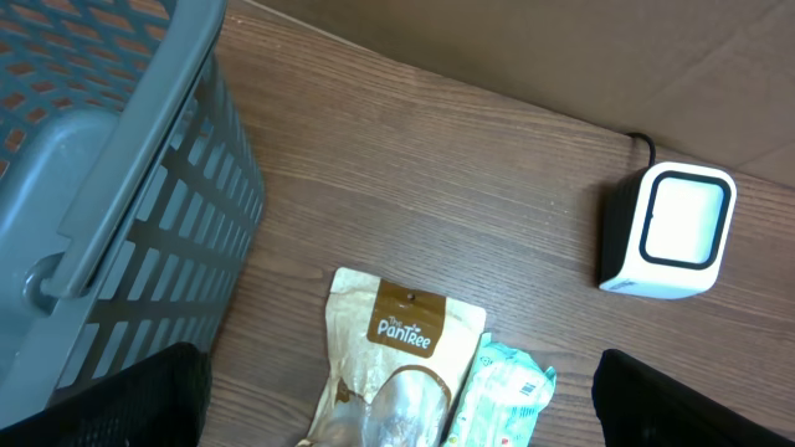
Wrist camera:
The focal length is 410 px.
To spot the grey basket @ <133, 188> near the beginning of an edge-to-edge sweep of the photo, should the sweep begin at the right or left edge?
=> left
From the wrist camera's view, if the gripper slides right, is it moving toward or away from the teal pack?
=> toward
